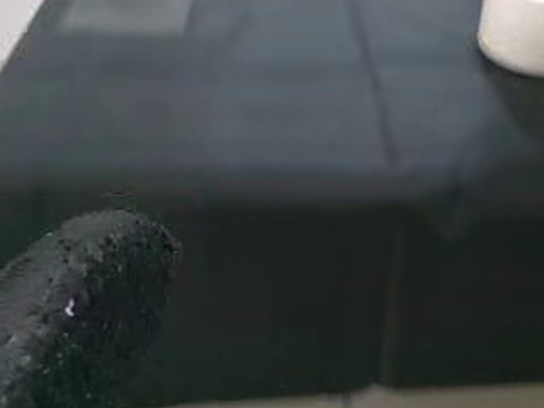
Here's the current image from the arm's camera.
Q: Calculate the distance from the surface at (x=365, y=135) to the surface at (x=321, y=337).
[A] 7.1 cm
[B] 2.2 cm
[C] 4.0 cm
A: A
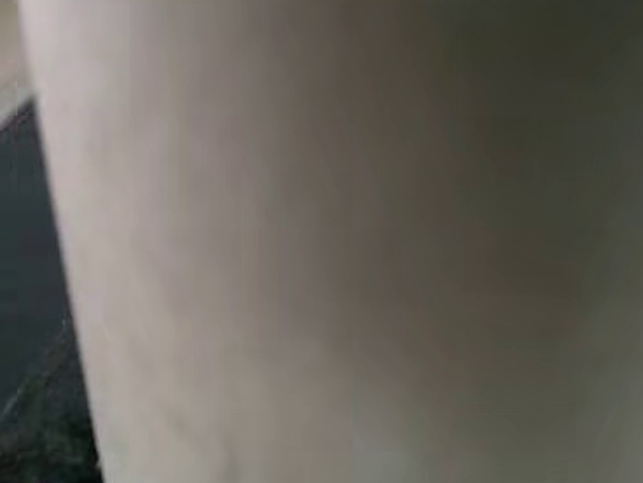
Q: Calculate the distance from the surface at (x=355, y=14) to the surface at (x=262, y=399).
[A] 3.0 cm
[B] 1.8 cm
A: A
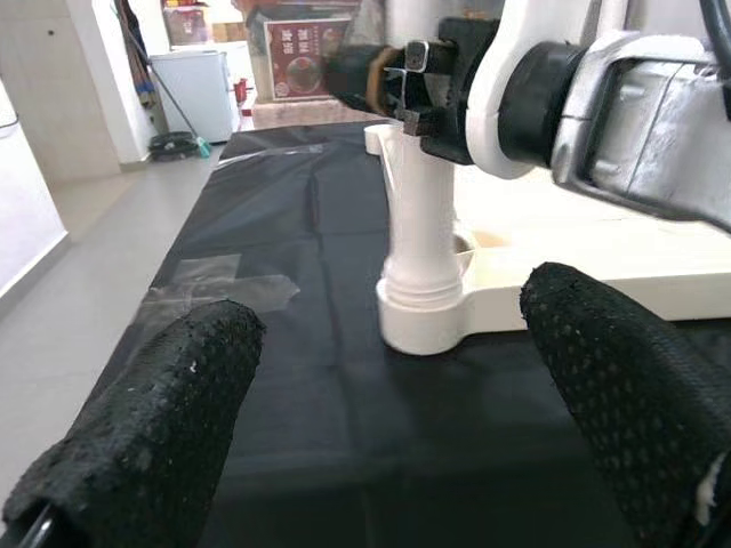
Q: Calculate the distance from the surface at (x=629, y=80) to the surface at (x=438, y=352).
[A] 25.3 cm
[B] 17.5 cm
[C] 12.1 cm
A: B
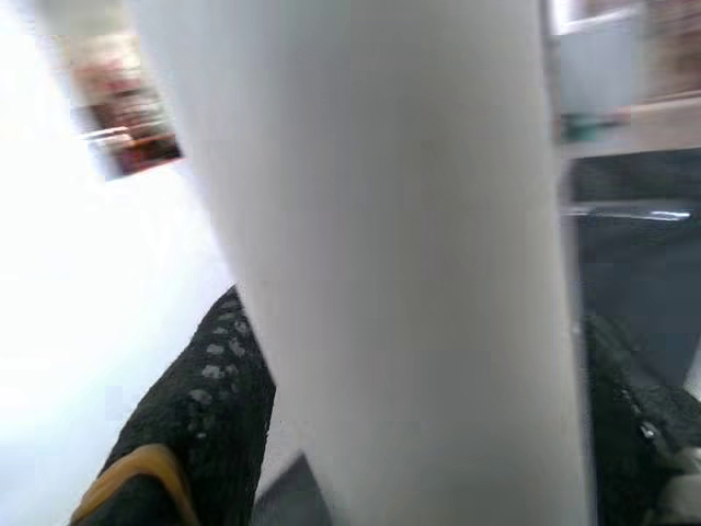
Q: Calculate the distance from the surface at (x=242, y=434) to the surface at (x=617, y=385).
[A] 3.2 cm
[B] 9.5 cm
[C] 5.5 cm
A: C
